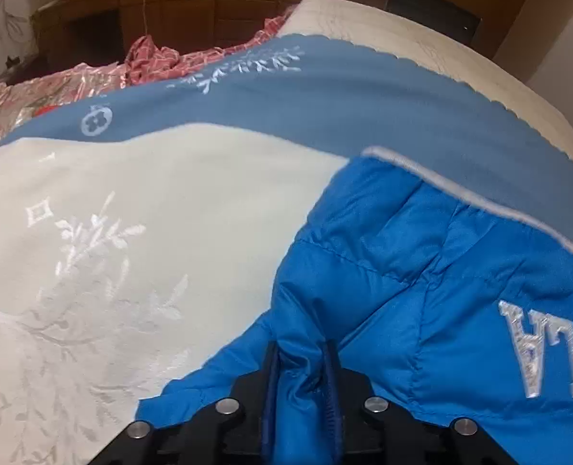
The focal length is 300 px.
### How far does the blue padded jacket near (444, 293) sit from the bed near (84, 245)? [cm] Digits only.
20.4

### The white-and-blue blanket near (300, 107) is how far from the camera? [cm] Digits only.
24.0

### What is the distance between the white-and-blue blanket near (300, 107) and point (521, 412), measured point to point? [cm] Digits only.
26.8

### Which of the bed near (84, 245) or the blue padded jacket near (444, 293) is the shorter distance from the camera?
blue padded jacket

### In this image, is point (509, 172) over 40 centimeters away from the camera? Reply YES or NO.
NO

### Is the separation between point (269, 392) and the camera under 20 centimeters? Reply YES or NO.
YES

